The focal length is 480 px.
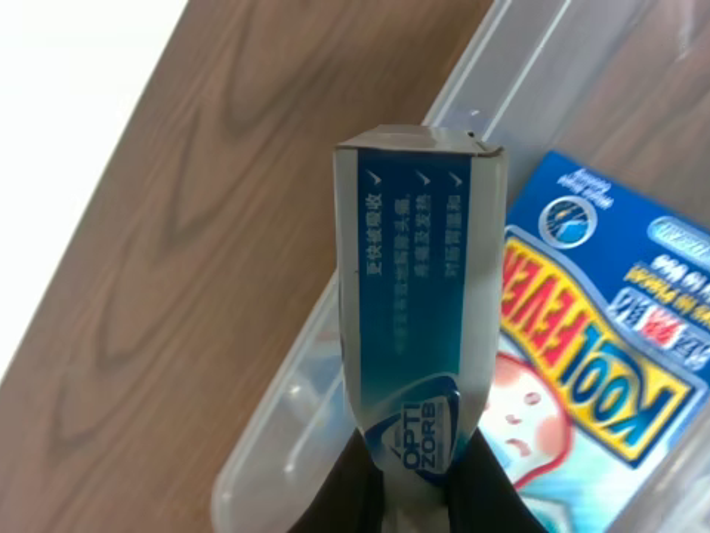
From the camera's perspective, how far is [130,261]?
377 mm

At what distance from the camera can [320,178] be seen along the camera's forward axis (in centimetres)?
29.4

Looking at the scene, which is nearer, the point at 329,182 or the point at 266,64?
the point at 329,182

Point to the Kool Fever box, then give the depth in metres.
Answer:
[623, 356], 0.172 metres

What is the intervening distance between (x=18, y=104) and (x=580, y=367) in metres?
0.379

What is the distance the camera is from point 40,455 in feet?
1.347

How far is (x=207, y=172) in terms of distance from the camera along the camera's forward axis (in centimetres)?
34.4

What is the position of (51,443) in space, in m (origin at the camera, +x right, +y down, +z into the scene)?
(-0.241, 0.141, 0.405)

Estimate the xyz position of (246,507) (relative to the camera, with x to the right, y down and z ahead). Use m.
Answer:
(-0.040, 0.089, 0.181)

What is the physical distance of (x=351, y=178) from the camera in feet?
0.208

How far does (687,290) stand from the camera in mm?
163

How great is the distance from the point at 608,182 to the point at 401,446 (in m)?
0.156

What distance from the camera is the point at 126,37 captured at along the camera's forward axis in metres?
0.363

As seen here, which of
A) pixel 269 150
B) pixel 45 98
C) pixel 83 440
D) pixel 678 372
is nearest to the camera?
pixel 678 372

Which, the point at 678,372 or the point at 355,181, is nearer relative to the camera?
the point at 355,181

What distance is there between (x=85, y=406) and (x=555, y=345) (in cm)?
35.8

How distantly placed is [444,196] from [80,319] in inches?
16.20

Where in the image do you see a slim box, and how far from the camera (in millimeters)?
[408,296], 67 millimeters

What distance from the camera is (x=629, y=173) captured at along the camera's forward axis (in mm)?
204
